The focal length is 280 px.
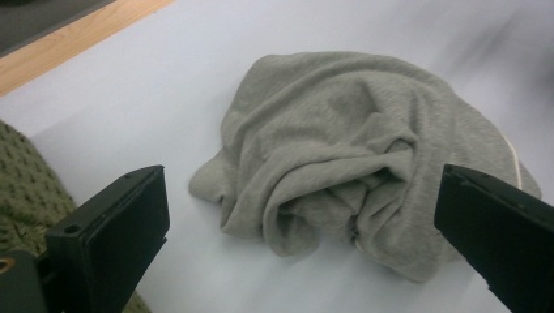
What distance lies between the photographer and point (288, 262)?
0.754ft

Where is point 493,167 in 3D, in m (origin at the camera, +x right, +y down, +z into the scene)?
(0.132, 0.007, 0.172)

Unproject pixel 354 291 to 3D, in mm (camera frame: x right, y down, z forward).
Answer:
(60, 105, 220)

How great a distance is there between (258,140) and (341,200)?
83 millimetres

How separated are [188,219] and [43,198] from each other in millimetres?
105

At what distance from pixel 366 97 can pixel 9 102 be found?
37.3cm

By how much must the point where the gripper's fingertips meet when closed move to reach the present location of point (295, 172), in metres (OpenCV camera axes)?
(0.001, 0.002, 0.047)

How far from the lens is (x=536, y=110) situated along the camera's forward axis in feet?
1.004

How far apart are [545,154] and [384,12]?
25.2 cm

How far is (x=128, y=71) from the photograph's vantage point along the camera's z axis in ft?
1.084

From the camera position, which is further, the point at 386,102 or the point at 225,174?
the point at 225,174

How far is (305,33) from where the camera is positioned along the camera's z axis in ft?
1.190

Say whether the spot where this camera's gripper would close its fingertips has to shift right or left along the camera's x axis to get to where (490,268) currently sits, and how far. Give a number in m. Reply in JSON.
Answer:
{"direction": "right", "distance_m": 0.045}

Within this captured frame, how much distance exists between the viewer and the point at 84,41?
377mm

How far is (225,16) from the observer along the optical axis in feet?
1.243

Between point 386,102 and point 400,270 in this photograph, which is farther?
point 400,270

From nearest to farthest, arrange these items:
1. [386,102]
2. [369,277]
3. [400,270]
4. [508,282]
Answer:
1. [508,282]
2. [386,102]
3. [400,270]
4. [369,277]

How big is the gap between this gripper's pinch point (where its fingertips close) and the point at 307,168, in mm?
44

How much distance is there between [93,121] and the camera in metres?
0.296

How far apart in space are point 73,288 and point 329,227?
131 millimetres

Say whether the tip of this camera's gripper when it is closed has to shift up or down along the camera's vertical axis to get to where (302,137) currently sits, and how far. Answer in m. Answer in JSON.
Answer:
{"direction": "up", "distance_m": 0.021}

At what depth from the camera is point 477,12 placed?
38.4 centimetres

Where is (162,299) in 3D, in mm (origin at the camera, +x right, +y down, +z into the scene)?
(-88, 110, 217)

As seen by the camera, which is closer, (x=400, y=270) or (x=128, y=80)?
(x=400, y=270)

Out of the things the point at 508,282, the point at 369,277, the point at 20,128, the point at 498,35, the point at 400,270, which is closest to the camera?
the point at 508,282

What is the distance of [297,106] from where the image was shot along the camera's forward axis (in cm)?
20.4

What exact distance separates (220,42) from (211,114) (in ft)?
0.365
